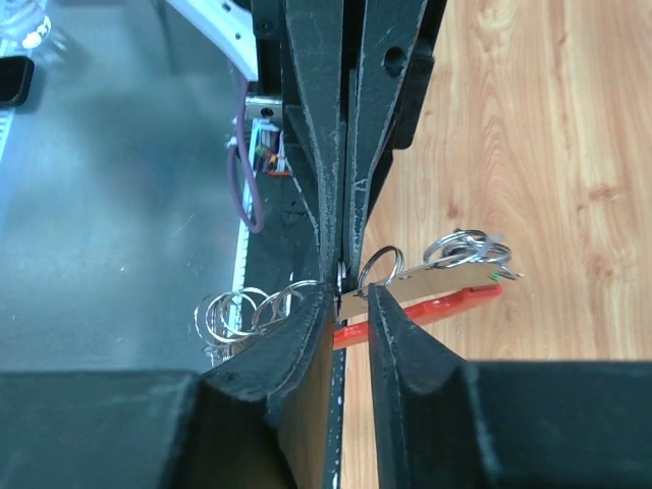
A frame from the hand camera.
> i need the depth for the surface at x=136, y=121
23 inches.
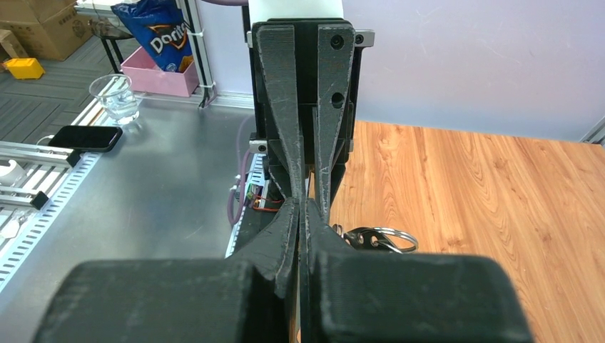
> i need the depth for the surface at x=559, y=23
24 inches.
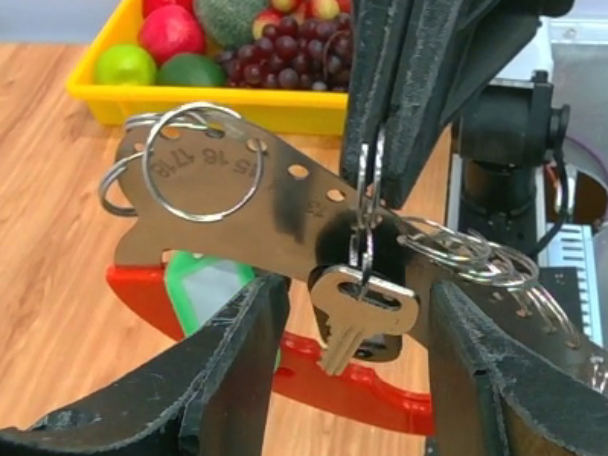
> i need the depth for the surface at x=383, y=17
5 inches.
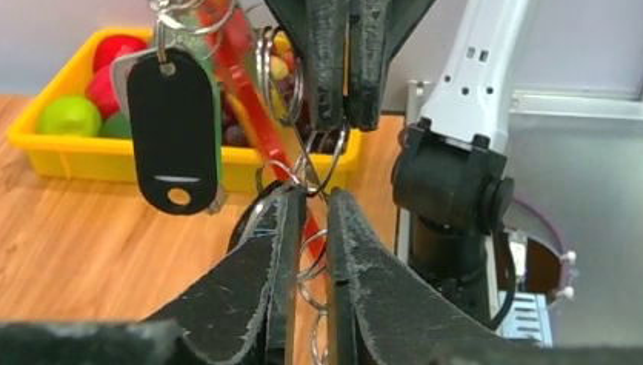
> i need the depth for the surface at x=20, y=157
30 inches.
